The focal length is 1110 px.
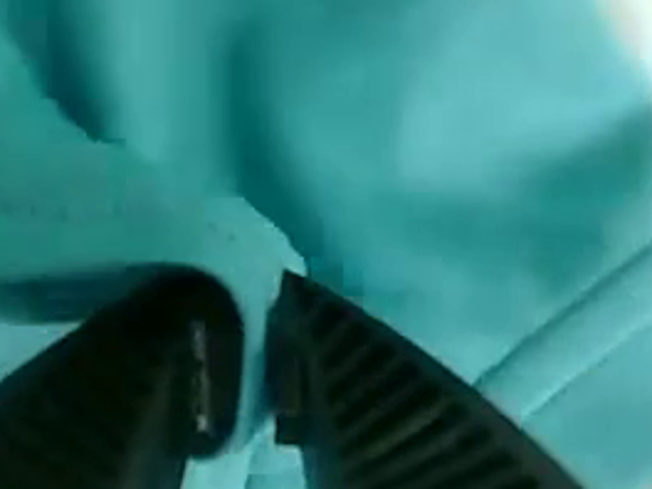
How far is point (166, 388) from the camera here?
0.111 m

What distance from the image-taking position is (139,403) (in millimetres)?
107

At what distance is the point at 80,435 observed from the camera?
102mm

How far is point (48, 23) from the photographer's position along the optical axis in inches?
5.69

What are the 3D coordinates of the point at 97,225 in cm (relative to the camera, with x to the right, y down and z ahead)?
(-2.8, -0.2, 13.8)

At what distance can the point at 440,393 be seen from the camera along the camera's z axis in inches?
4.27

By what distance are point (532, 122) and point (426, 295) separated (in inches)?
1.16

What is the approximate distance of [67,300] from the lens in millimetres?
144

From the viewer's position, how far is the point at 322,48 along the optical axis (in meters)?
0.150

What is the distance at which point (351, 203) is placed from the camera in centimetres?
15.5

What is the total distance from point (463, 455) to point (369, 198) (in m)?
0.061

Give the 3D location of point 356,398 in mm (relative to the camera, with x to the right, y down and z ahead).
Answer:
(3, 15, 109)

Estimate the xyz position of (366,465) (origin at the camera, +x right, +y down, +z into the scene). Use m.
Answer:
(0.004, 0.019, 0.100)

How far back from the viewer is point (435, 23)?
151 millimetres
